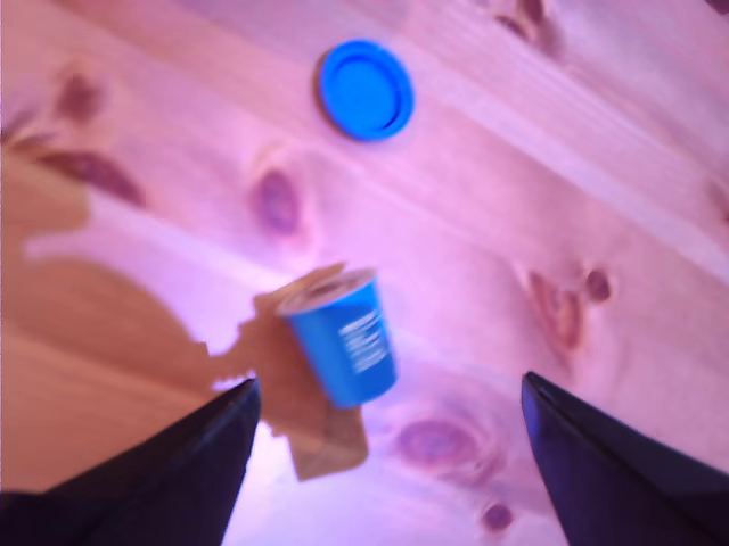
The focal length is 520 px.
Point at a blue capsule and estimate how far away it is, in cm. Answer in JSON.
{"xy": [343, 337], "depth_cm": 15.5}
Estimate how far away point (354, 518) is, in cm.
18.3
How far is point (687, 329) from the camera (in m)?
0.257
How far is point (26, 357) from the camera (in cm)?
14.8
